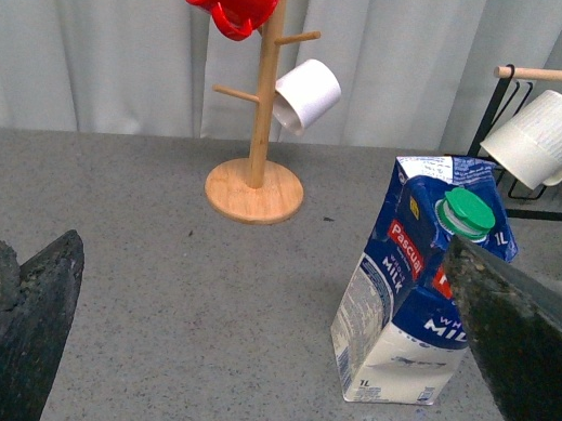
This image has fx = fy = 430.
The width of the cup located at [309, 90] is 6.3 centimetres.
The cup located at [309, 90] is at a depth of 49.4 centimetres.
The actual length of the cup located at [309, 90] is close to 8.9 centimetres.
